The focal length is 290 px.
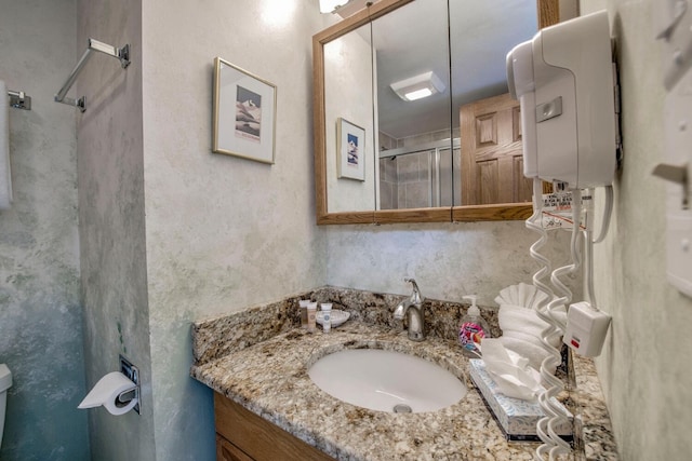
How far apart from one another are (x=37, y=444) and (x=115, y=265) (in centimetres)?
87

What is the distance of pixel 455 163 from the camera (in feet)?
3.00

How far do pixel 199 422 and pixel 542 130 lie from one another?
1.07 m

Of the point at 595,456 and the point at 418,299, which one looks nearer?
the point at 595,456

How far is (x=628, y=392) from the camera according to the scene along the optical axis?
1.08ft

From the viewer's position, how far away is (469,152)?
2.90ft

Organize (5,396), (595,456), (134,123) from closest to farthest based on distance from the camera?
(595,456)
(134,123)
(5,396)

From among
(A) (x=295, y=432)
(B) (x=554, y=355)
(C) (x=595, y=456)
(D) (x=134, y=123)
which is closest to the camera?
(C) (x=595, y=456)

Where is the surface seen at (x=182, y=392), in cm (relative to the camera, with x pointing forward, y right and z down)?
(81, -46, 45)

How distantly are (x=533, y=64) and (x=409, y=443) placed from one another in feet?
1.98

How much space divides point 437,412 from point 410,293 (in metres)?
0.47

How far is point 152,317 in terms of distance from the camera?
2.48ft

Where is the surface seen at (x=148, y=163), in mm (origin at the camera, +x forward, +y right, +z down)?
(747, -505, -172)

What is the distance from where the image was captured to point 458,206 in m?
0.90

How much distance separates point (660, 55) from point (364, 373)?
953 mm

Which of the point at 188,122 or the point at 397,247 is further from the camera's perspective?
the point at 397,247

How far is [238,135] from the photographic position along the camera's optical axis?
919 millimetres

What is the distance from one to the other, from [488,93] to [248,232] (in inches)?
33.4

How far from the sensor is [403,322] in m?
1.02

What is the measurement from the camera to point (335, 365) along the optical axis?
0.92 m

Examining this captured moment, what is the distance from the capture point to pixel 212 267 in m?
0.87

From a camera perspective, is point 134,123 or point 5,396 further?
point 5,396

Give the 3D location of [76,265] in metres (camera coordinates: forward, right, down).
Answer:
(1.19, -1.10, 0.14)
